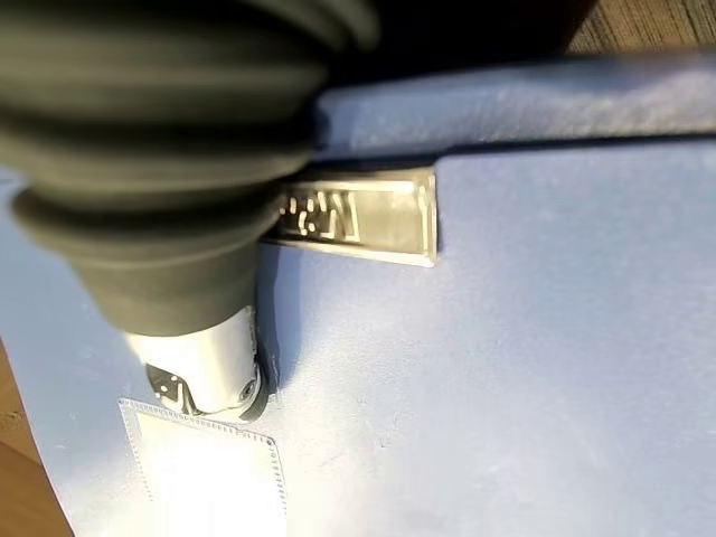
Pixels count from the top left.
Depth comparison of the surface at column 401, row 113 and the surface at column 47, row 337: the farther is the surface at column 47, row 337.
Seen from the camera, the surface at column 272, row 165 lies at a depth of 7.3 cm.
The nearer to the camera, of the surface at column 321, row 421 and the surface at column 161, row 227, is the surface at column 161, row 227.
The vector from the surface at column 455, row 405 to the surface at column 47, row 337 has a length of 21.7 cm.
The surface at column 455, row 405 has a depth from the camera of 8.9 cm.
